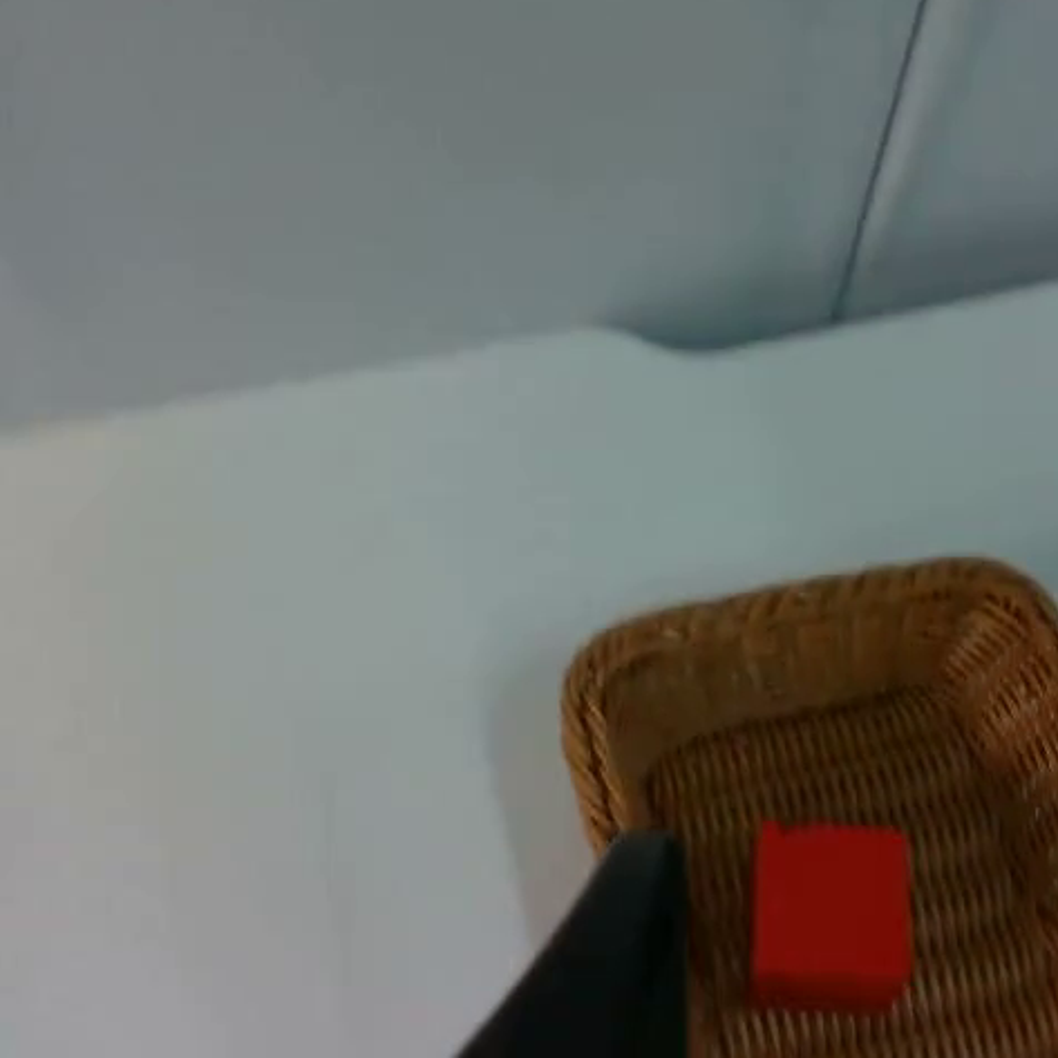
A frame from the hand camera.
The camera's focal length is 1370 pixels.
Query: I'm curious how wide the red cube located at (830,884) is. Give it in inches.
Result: 2.0in or so.
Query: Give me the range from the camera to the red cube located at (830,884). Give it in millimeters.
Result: 445mm from the camera.
